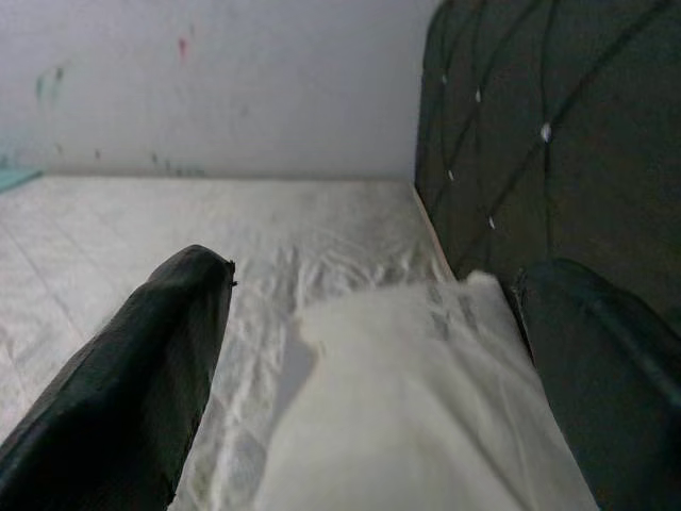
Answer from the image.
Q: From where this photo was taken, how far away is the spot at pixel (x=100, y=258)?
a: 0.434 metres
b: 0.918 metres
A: b
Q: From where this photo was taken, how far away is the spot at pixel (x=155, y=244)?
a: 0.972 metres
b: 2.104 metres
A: a
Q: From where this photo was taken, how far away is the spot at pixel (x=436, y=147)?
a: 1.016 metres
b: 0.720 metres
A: a
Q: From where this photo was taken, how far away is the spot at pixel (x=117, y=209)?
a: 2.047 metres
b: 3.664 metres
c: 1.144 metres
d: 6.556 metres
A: c
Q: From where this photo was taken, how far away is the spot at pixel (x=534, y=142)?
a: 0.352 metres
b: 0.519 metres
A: b
